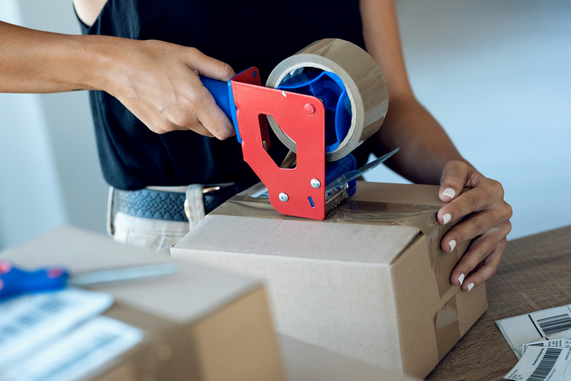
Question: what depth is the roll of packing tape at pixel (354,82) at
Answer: The z-distance from the camera to the roll of packing tape at pixel (354,82) is 64.7 centimeters.

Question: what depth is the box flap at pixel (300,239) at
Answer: The z-distance from the camera to the box flap at pixel (300,239) is 65.9 centimeters.

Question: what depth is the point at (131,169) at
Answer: The z-distance from the camera to the point at (131,169) is 89.6 centimeters.

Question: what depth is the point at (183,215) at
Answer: The z-distance from the camera to the point at (183,215) is 88.6 centimeters.

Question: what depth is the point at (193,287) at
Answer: The z-distance from the camera to the point at (193,287) is 48.4 centimeters.

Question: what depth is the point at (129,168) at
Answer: The z-distance from the camera to the point at (129,168) is 89.6 centimeters.

